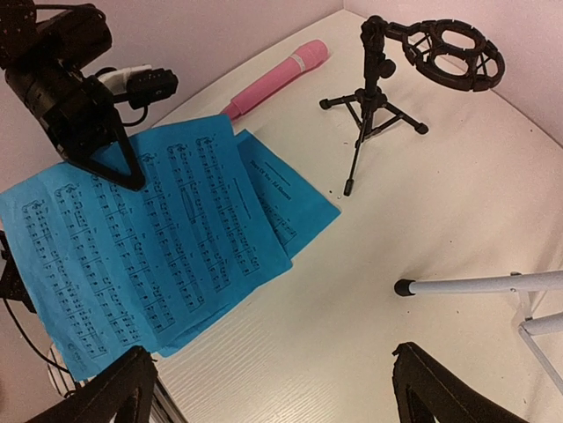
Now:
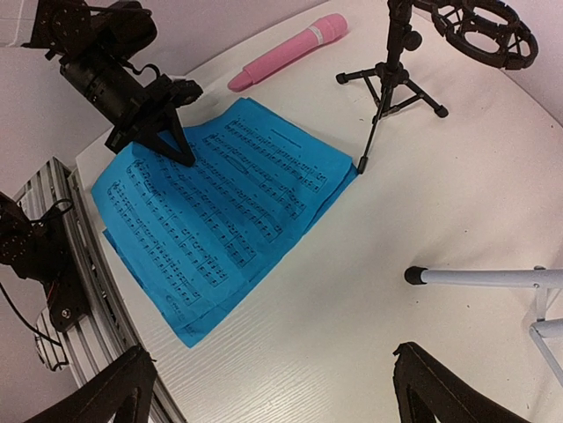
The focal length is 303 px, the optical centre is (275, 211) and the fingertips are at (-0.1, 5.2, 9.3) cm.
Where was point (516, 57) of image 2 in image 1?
[483, 79]
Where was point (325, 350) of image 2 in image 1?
[325, 362]
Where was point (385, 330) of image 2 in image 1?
[379, 340]
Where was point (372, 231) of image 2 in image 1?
[361, 249]
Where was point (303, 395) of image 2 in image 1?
[307, 406]
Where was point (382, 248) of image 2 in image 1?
[370, 263]
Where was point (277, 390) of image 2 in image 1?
[283, 403]
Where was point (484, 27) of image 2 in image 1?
[452, 51]
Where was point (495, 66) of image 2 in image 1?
[463, 90]
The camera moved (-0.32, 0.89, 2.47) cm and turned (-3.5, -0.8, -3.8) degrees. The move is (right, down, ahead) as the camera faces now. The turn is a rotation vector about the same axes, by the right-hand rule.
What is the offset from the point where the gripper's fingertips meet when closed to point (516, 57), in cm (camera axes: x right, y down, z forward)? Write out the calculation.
Same point in image 1: (483, 79)
Lens distortion: too large to triangulate
Estimated depth: about 16.1 cm
Right of the camera: about 18.7 cm
Down from the camera: about -11.9 cm
Offset = (right, down, depth) - fingertips = (18.7, -11.9, 16.1) - (-0.1, 5.2, 9.3) = (18.8, -17.1, 6.8) cm
Between the fingers? no
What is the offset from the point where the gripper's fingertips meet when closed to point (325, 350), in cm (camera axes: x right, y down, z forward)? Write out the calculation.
Same point in image 1: (325, 362)
Lens distortion: too large to triangulate
Estimated depth: about 29.4 cm
Right of the camera: about 5.3 cm
Down from the camera: about 14.6 cm
Offset = (right, down, depth) - fingertips = (5.3, 14.6, 29.4) - (-0.1, 5.2, 9.3) = (5.4, 9.4, 20.1) cm
Between the fingers? no
